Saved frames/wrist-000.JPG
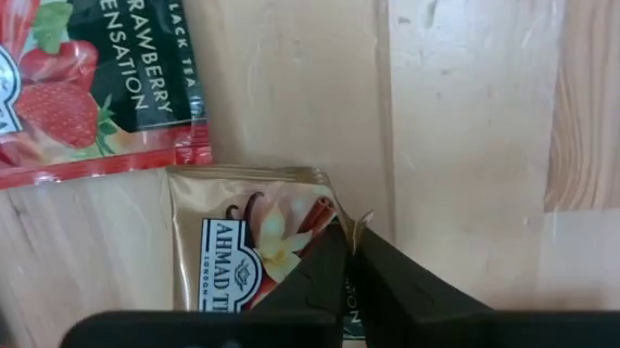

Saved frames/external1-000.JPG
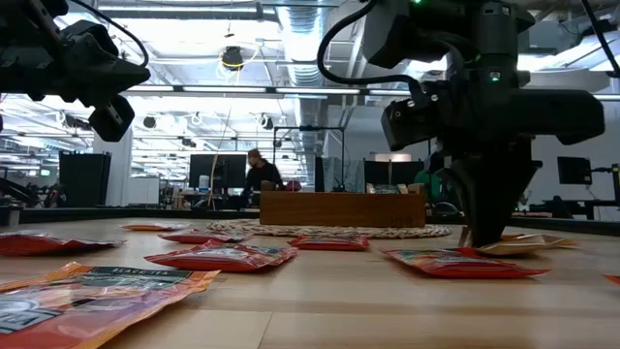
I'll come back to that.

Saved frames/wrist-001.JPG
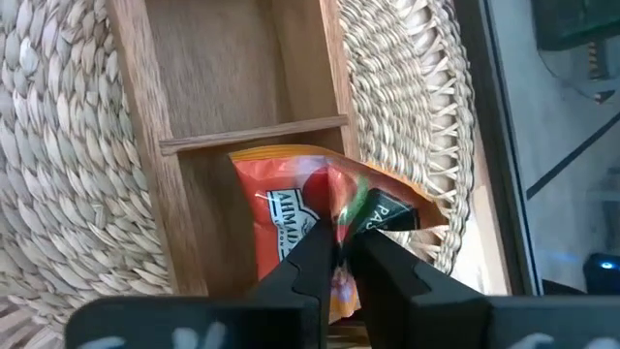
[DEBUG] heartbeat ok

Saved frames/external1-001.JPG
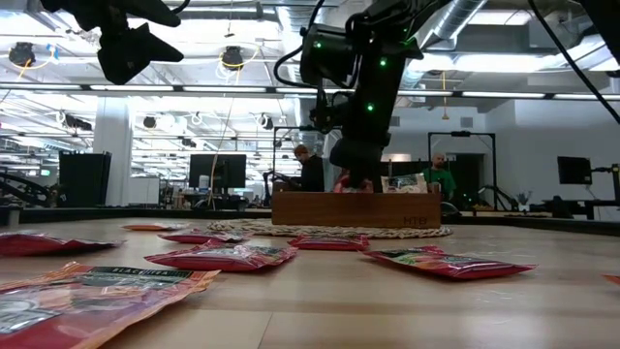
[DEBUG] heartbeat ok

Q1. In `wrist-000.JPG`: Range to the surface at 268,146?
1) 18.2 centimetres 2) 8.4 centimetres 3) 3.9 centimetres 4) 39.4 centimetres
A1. 2

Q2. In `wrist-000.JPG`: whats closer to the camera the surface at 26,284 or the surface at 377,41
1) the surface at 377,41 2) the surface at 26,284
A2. 1

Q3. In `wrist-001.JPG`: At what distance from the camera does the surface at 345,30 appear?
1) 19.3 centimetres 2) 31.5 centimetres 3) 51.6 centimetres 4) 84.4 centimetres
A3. 1

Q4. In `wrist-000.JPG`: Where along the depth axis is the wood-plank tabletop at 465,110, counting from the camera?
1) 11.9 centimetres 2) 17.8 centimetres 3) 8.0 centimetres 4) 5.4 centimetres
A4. 3

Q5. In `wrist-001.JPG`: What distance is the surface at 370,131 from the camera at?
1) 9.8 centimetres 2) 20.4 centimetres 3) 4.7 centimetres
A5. 2

